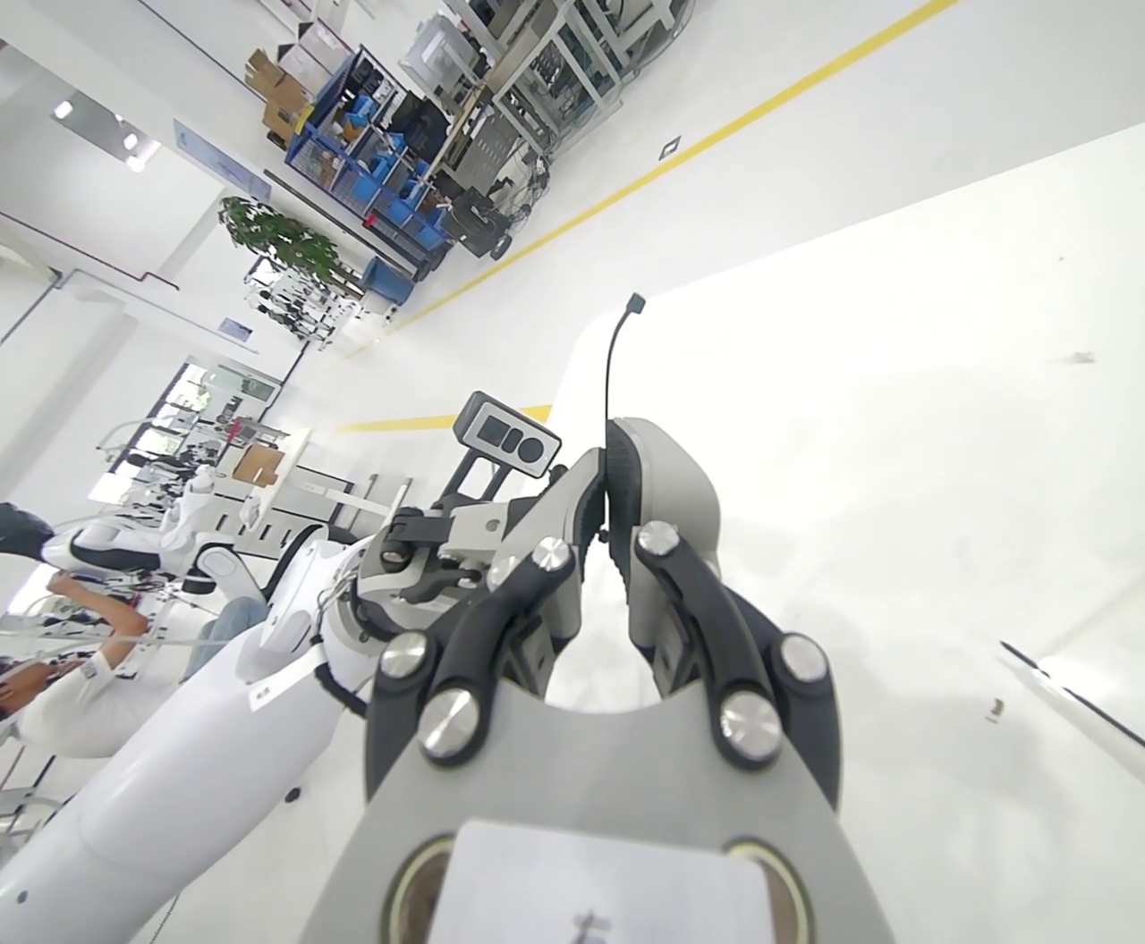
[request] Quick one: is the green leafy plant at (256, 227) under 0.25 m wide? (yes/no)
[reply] No
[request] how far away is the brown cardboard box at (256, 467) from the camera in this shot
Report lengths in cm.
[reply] 236.0 cm
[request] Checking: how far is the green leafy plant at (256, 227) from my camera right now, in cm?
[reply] 435.4 cm
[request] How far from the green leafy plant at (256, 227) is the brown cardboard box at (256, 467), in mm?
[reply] 3640 mm
